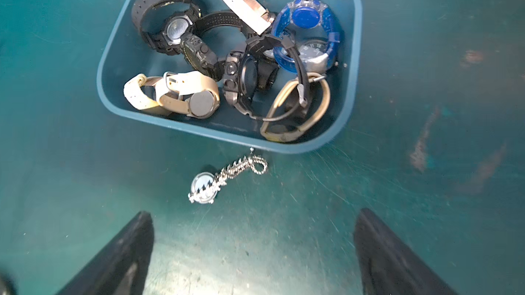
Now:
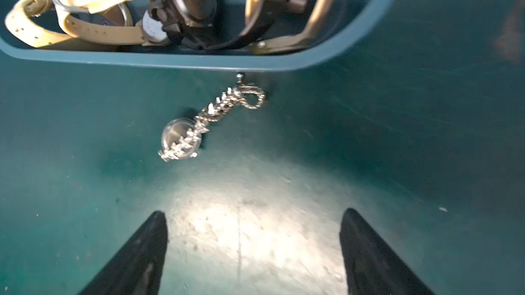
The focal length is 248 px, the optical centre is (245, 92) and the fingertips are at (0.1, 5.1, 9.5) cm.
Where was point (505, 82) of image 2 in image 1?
[415, 182]
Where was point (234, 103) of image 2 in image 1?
[245, 167]
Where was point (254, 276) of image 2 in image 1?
out of view
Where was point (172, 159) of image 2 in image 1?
[196, 201]
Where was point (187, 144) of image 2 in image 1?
[209, 192]
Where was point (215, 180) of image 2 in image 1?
[223, 224]
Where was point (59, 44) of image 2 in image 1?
[150, 109]
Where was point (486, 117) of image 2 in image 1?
[405, 203]
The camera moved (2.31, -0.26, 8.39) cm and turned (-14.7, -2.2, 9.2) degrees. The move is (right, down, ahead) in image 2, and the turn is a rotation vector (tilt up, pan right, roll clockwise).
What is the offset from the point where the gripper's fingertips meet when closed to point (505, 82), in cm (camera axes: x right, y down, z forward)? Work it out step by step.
Same point in image 1: (415, 182)
Lens distortion: small
Corrected for the turn = (415, 182) rotated by (14.7, 2.2, -9.2) degrees = (429, 89)
Parallax in x = 429 - 505 = -76 px
Pixels from centre = 429 - 245 = 184 px
Depth = (focal length * move right - pixels from centre * move ahead) / parallax = (248 * 2.31 - 184 * 8.39) / (-76) = (572.88 - 1543.76) / (-76) = -970.88 / (-76) = 12.8 cm
Right of the camera = (x - centre x) * depth / focal length = (505 - 245) * 12.8 / 248 = 13.4 cm
Down from the camera = (y - centre y) * depth / focal length = (82 - 92) * 12.8 / 248 = -0.5 cm
From the fingertips = (right, down, depth) - fingertips = (13.4, -0.5, 12.8) - (0.1, 5.1, 9.5) = (13.3, -5.6, 3.3) cm
If I closed now, would that point be between the fingertips? no
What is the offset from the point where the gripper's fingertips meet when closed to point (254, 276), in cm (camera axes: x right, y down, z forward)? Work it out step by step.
Same point in image 1: out of view, so can't triangulate
Estimated depth: about 16.1 cm
Right of the camera: about 0.6 cm
Down from the camera: about 11.2 cm
From the fingertips = (right, down, depth) - fingertips = (0.6, 11.2, 16.1) - (0.1, 5.1, 9.5) = (0.5, 6.1, 6.6) cm
If I closed now, would that point be between the fingertips? no
